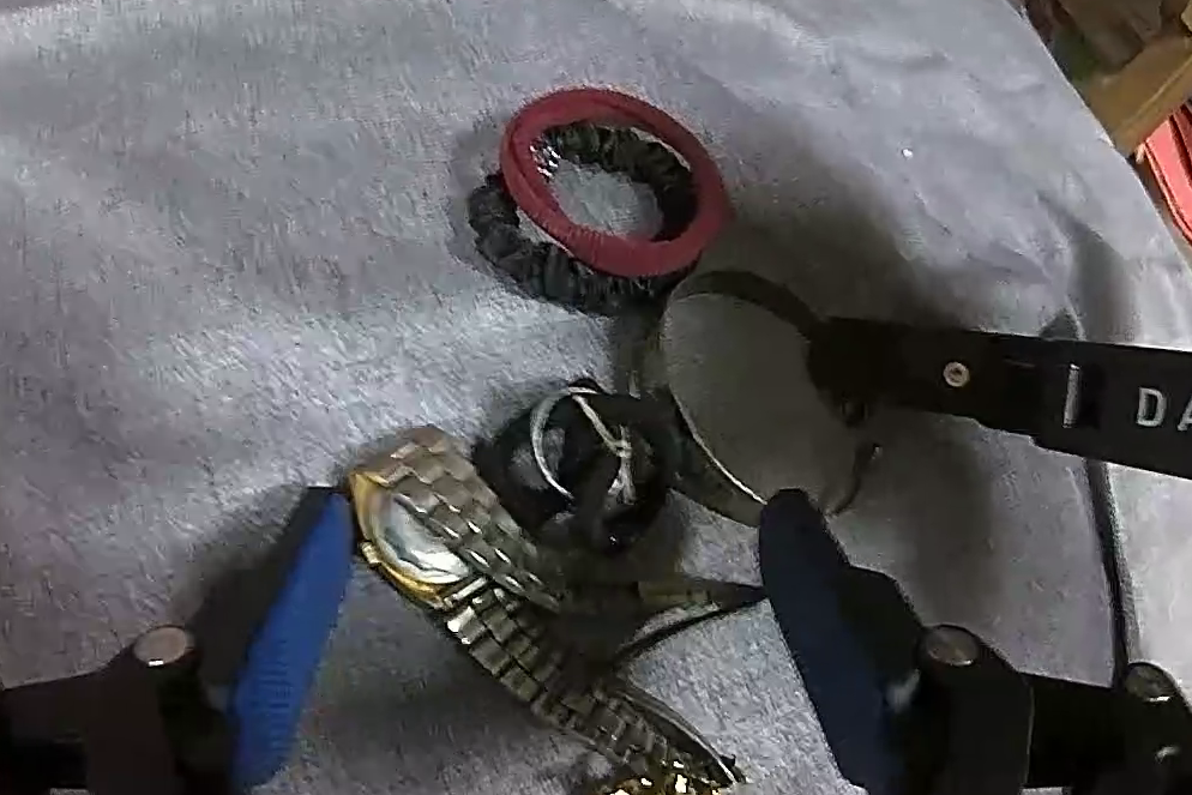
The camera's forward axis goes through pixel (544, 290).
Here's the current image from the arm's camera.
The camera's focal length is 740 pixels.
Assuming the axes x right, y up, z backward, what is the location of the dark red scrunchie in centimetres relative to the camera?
(1.4, 1.2, -15.1)

